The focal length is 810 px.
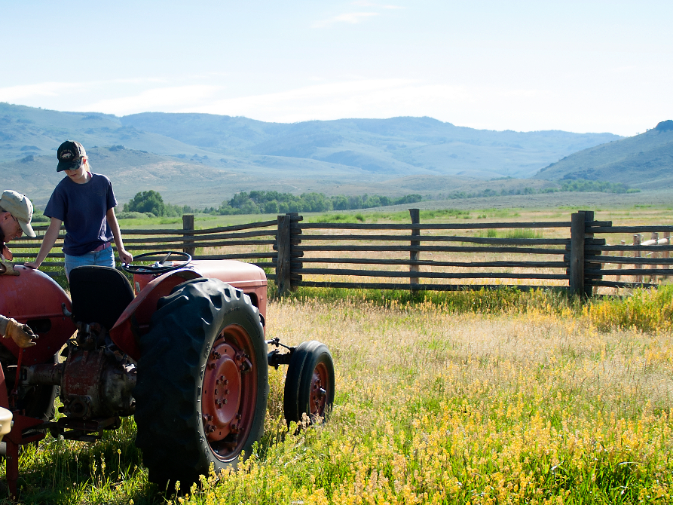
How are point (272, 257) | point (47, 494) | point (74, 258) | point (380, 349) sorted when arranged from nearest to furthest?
point (47, 494) < point (74, 258) < point (380, 349) < point (272, 257)

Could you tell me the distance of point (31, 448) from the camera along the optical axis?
14.1ft

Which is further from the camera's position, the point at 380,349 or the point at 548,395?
the point at 380,349

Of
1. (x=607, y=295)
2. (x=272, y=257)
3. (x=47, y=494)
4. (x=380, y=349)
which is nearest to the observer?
(x=47, y=494)

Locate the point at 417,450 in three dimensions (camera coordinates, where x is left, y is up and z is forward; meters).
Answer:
(-0.38, -0.97, 4.07)

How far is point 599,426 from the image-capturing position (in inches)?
172

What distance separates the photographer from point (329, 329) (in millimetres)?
8325

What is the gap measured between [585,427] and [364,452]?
127 centimetres

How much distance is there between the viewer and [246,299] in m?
3.90

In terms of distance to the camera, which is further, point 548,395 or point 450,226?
point 450,226

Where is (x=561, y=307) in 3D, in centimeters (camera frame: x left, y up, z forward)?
(-251, -64, 985)

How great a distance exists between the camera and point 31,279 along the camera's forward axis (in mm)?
3793

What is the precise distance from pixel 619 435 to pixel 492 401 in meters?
1.17

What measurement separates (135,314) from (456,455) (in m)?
1.64

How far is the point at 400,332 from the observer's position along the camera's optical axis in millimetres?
8347

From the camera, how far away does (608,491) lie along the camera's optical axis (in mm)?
3774

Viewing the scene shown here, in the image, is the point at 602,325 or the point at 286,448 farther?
the point at 602,325

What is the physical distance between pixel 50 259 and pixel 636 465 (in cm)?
1503

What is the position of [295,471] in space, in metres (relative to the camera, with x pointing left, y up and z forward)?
(0.21, -1.05, 3.91)

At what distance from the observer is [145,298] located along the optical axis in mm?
3675

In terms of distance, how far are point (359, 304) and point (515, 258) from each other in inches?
545

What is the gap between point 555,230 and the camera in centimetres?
4642

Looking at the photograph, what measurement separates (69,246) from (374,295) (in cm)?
706
